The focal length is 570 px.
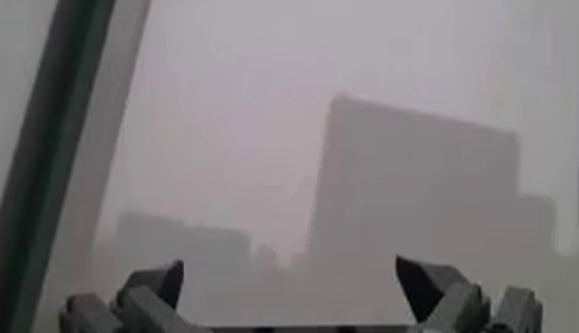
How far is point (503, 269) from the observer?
1.03 metres

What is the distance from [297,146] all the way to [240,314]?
30.9 centimetres

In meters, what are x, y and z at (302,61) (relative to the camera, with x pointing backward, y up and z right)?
(-1.077, 0.199, 0.024)

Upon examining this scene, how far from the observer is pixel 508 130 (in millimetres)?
1102

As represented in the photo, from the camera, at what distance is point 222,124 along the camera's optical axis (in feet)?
3.38

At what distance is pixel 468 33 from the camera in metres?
1.13

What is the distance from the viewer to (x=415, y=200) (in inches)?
41.25

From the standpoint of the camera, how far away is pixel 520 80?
1.13 meters

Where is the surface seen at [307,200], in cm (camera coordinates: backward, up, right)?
(-102.2, -5.9, 3.1)

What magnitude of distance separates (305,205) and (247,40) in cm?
32.8

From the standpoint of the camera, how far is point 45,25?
101.2cm

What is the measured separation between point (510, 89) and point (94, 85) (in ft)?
2.58

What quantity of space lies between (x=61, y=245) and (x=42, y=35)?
38.1 centimetres

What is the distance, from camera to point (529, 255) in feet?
3.44

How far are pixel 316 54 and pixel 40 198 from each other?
561mm

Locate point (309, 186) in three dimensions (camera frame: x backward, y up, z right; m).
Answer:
(-1.029, -0.035, 0.034)

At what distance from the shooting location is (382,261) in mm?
1012

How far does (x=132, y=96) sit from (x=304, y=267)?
432mm
